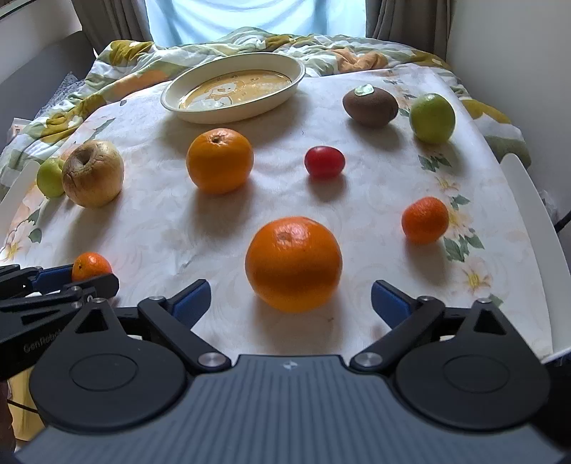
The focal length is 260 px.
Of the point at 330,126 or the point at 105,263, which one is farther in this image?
the point at 330,126

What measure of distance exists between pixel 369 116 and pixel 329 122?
48mm

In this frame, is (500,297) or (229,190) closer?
(500,297)

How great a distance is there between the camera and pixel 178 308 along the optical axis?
9.4cm

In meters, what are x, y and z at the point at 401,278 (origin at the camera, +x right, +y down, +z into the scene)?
(0.075, 0.040, 0.164)

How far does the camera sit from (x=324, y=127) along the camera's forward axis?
0.273 metres

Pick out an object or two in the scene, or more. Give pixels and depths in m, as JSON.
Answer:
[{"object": "green lime", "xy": [433, 117], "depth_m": 0.223}]

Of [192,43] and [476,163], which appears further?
[192,43]

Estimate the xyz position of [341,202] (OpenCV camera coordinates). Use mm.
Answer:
(42, -14, 208)

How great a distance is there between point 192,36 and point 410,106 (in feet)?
5.155

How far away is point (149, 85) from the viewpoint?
802mm

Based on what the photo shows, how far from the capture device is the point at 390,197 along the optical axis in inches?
8.18

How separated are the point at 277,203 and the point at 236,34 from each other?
1.255 metres

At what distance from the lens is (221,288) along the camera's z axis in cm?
17.0

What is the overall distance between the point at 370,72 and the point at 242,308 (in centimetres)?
40.6

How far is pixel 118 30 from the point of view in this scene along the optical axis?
100.8 centimetres

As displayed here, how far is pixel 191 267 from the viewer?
181 mm

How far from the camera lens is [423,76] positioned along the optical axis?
342 millimetres
